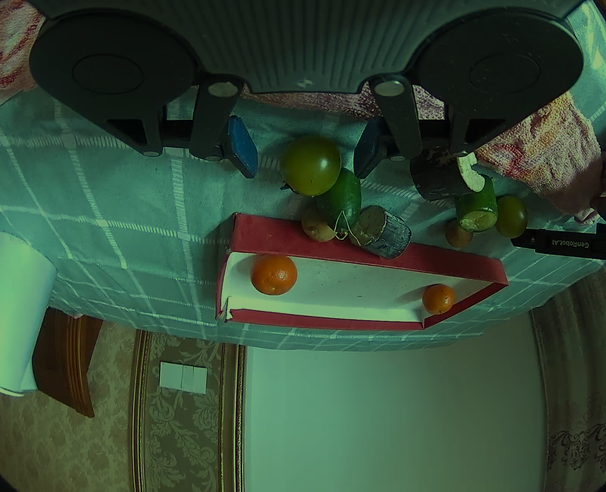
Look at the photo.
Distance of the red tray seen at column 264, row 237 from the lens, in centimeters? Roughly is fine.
From the viewpoint of this photo, the red tray seen at column 264, row 237 is 21 cm away.
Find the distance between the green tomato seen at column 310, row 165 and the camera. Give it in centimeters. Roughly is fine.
In this image, the depth of the green tomato seen at column 310, row 165 is roughly 15 cm.
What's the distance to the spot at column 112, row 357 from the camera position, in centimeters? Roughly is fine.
Along the camera's viewing axis, the spot at column 112, row 357 is 85 cm out.
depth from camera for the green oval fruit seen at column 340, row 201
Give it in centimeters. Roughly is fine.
The depth at the green oval fruit seen at column 340, row 201 is 17 cm.
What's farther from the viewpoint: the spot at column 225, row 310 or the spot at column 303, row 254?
Of the two, the spot at column 225, row 310 and the spot at column 303, row 254, the farther is the spot at column 225, row 310.
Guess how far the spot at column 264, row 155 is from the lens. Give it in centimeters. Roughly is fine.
The depth at the spot at column 264, row 155 is 17 cm.
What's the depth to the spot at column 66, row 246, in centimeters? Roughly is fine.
The camera is separated from the spot at column 66, row 246 by 27 cm.
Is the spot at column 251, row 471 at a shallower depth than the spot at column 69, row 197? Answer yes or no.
no
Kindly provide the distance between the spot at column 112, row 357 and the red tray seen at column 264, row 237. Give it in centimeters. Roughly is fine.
Going straight from the spot at column 112, row 357 to the red tray seen at column 264, row 237 covers 107 cm.
